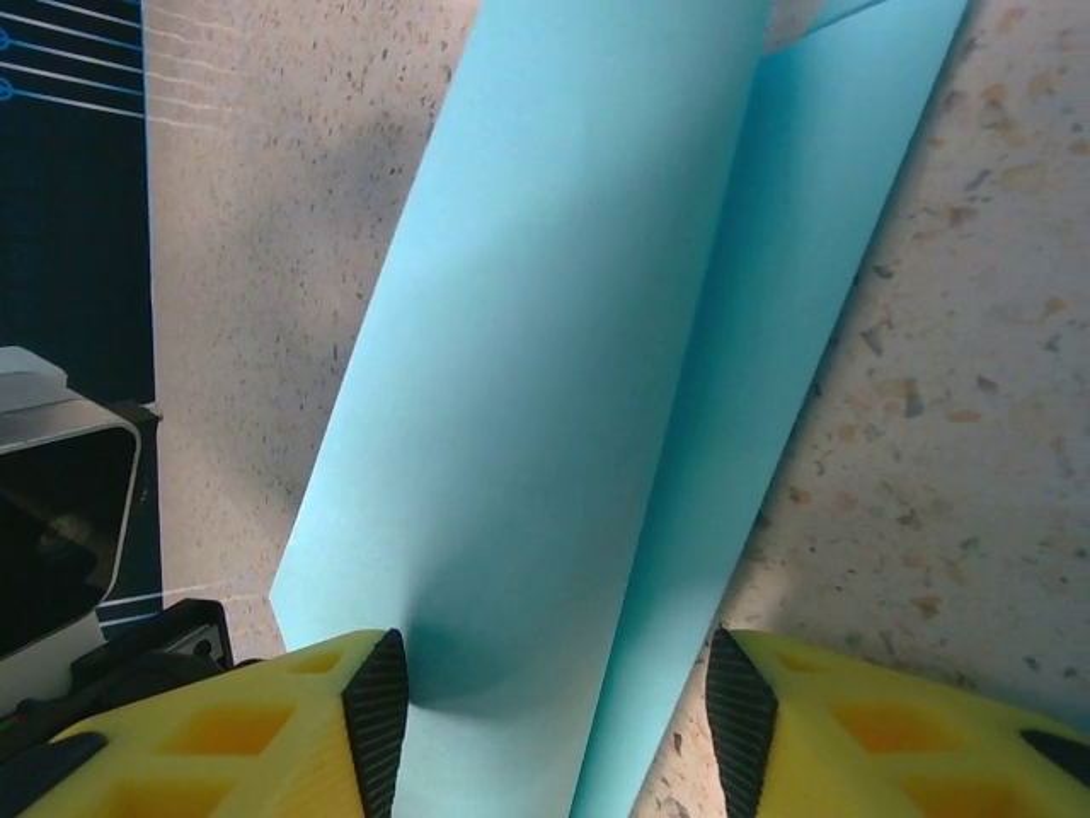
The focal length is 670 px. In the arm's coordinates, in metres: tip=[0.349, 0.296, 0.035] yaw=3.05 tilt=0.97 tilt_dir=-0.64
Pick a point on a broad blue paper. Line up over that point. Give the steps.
Broad blue paper: pixel (838, 103)
Spot straight below the gripper: (606, 648)
Error right in the image ≈ 0.029 m
Error up in the image ≈ 0.073 m
Image right, in the arm's axes = (cos(yaw), sin(yaw)) = (cos(3.05), sin(3.05)) = (-0.996, 0.091)
Image up, in the arm's axes = (-sin(yaw), cos(yaw)) = (-0.091, -0.996)
Move = error right × image right + error up × image up = 0.029 × (-0.996, 0.091) + 0.073 × (-0.091, -0.996) = (-0.036, -0.070) m
New position = tip + move = (0.349, 0.296) + (-0.036, -0.070) = (0.313, 0.226) m
Distance to move = √((-0.036)² + (-0.070)²) = 0.079 m
Already lined up (within 0.02 m)? 0.079 ≥ 0.02, so no
